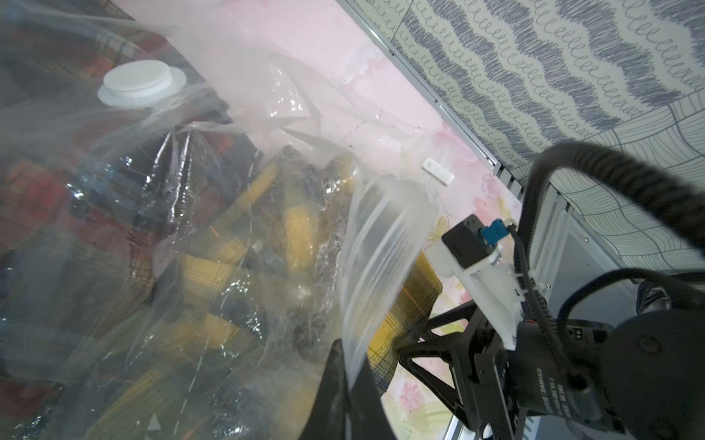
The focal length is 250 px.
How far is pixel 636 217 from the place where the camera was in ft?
1.42

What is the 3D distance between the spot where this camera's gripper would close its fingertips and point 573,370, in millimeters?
155

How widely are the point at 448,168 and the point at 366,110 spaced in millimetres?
159

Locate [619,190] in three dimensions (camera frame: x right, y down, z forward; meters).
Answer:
(0.073, -0.006, 0.066)

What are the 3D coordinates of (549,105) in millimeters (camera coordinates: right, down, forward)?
(324, -165, 398)

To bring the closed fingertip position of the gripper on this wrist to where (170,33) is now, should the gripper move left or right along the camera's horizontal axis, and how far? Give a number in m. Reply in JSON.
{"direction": "left", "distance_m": 0.210}

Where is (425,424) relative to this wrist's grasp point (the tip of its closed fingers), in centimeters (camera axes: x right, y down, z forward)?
(9.1, 18.5, 19.8)

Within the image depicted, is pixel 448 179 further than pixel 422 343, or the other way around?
pixel 448 179

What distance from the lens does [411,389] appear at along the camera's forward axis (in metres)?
0.30

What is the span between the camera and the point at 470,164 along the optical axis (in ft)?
1.38

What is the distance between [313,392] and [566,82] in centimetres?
50.3

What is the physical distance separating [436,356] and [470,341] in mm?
33

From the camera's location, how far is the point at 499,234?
18.4cm

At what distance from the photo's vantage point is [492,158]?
18.52 inches

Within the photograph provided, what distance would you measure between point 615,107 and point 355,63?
381 mm

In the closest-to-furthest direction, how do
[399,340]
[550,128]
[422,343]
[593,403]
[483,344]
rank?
1. [593,403]
2. [483,344]
3. [422,343]
4. [399,340]
5. [550,128]

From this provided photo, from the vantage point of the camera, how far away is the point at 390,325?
0.24 m

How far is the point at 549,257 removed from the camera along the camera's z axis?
0.43 metres

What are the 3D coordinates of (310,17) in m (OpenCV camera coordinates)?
(-0.057, -0.279, 0.373)

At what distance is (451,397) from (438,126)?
35.6 cm

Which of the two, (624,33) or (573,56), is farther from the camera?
(573,56)

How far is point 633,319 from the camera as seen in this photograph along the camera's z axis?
0.13 metres

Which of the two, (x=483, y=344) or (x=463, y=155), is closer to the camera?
(x=483, y=344)

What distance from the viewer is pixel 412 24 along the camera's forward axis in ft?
1.45

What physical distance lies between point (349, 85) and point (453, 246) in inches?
10.99

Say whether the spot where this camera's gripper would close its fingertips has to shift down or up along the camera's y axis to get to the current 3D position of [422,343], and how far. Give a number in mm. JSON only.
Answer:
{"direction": "down", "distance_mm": 56}

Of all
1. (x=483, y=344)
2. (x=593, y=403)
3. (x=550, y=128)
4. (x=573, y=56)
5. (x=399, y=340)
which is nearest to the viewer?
(x=593, y=403)
